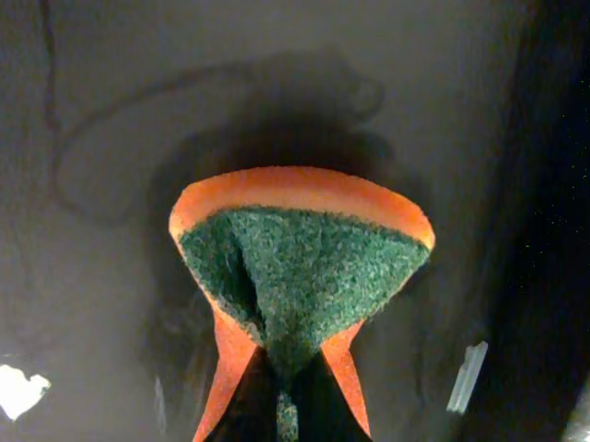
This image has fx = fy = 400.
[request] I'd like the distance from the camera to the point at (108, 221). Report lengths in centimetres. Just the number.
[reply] 11.2
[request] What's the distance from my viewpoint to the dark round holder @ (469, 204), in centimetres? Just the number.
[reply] Not in the image.
